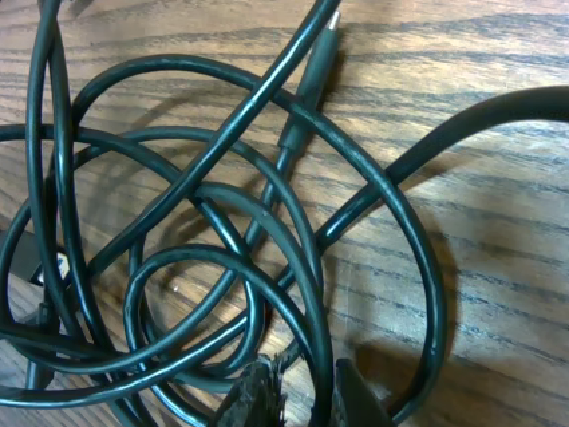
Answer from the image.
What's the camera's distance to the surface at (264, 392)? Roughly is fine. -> The surface at (264, 392) is at a depth of 8 centimeters.
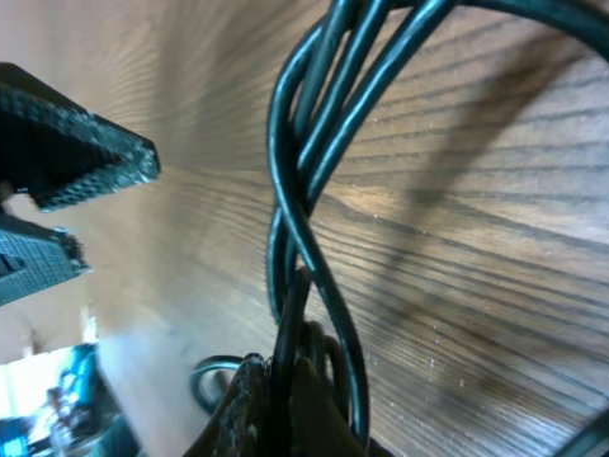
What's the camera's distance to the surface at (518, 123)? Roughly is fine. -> The surface at (518, 123) is at a depth of 12 centimeters.
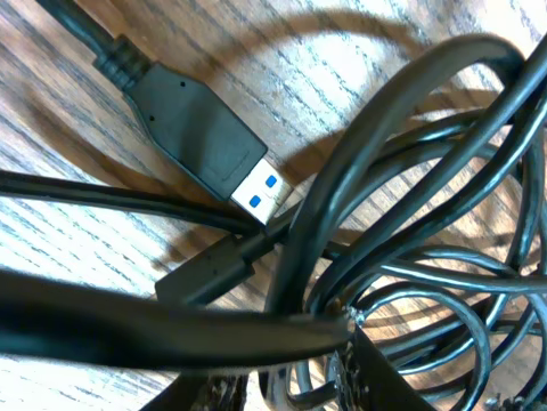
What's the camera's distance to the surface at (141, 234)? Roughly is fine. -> The surface at (141, 234) is at a depth of 9 centimeters.
